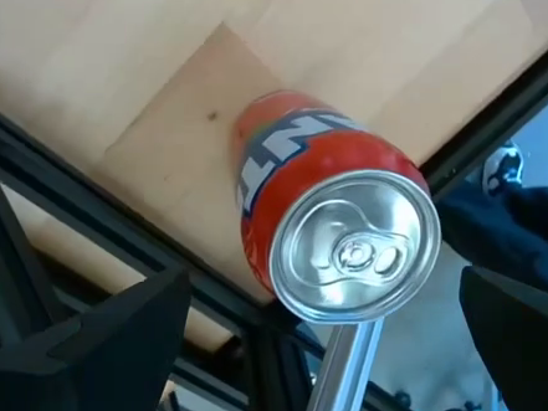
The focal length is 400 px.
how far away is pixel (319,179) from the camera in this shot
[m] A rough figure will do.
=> 0.11 m.
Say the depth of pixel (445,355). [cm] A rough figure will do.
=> About 146 cm from the camera.
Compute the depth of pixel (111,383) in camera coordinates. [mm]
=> Approximately 69 mm.
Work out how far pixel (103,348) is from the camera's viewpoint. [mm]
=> Approximately 66 mm.
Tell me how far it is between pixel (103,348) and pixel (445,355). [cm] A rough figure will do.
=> approx 164 cm
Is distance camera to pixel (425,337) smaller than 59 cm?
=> Nope.
